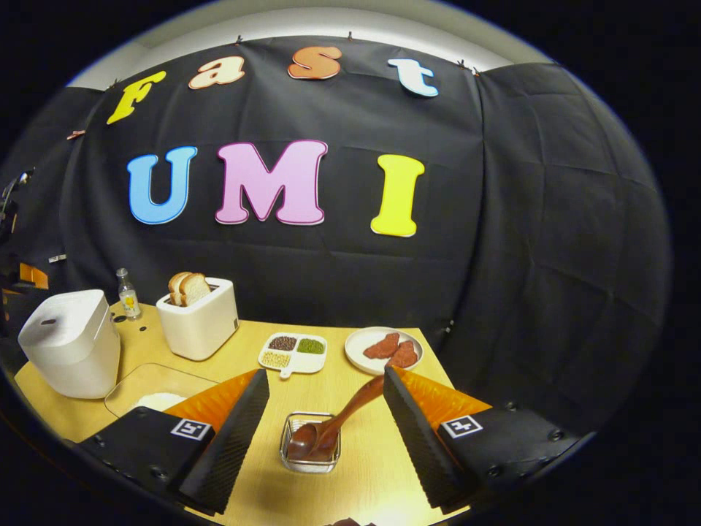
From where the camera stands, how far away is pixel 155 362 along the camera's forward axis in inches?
14.20

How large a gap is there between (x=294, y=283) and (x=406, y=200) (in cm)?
47.8

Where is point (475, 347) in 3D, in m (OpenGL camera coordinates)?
(0.507, -0.370, -0.771)

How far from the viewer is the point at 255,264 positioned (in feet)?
2.264

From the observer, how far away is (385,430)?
293mm

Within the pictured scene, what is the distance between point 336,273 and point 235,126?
65.5 centimetres

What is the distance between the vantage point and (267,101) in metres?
0.559

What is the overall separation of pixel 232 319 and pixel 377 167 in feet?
2.227

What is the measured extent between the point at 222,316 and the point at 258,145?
584 mm

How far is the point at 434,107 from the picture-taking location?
675mm

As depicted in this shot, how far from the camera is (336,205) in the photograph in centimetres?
69.5

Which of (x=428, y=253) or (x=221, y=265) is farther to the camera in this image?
(x=428, y=253)

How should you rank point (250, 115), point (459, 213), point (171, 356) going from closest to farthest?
point (171, 356), point (250, 115), point (459, 213)

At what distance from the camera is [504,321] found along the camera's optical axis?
26.77 inches

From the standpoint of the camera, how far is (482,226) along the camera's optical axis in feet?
2.608

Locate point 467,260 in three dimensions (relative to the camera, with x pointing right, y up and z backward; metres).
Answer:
(0.464, 0.013, -0.836)

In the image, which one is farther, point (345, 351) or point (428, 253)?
point (428, 253)
